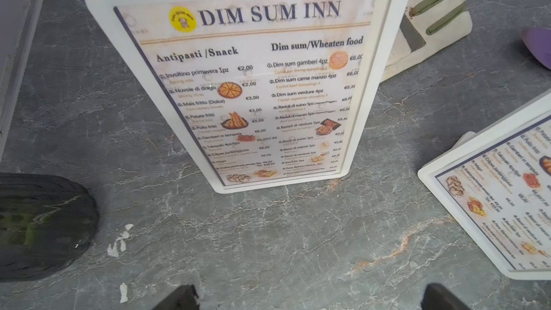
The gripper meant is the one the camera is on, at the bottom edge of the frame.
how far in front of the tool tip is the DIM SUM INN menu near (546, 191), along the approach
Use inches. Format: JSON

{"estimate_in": 5}

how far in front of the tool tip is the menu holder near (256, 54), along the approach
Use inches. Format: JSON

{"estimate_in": 4}

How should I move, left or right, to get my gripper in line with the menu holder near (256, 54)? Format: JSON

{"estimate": "left"}

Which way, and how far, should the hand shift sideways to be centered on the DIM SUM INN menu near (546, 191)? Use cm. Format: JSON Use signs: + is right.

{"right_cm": 23}

